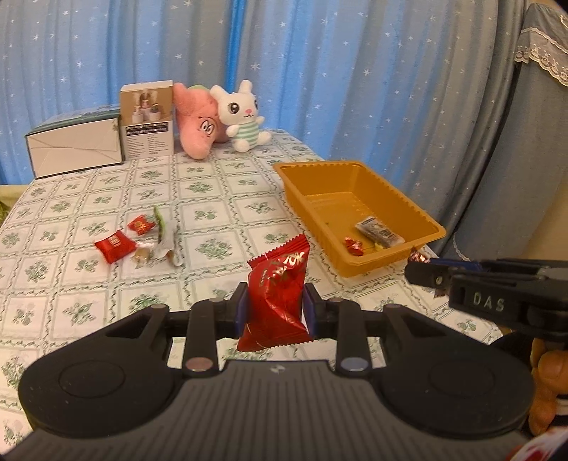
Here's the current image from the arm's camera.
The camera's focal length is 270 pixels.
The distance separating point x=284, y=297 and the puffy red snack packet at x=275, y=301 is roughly 0.007 m.
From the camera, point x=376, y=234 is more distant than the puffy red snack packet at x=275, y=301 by 0.286 m.
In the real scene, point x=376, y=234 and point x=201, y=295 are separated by 0.287 m, point to point.
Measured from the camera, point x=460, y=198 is 1.089 m away.
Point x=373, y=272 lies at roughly 0.375 m from the camera.
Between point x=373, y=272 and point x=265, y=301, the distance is 0.292 m.
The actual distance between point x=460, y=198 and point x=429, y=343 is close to 1.357 m.
